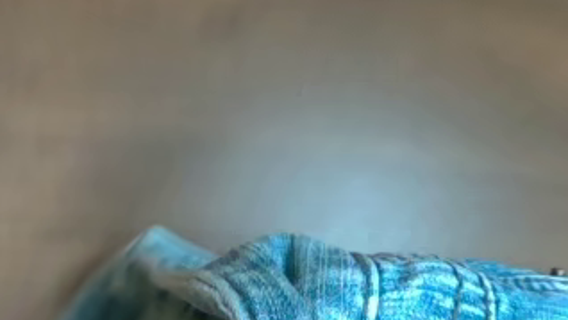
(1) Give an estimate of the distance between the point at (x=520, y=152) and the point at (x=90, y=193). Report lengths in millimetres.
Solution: Roughly 363 mm.
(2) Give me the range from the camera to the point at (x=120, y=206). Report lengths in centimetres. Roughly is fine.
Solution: Maybe 45 cm.
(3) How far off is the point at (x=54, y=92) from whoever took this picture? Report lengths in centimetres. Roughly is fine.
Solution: I'd estimate 46 cm.
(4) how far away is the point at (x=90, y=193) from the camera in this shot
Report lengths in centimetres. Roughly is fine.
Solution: Roughly 45 cm from the viewpoint.
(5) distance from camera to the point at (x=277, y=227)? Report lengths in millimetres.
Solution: The point at (x=277, y=227) sits about 461 mm away.
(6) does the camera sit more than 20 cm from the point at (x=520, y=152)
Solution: yes
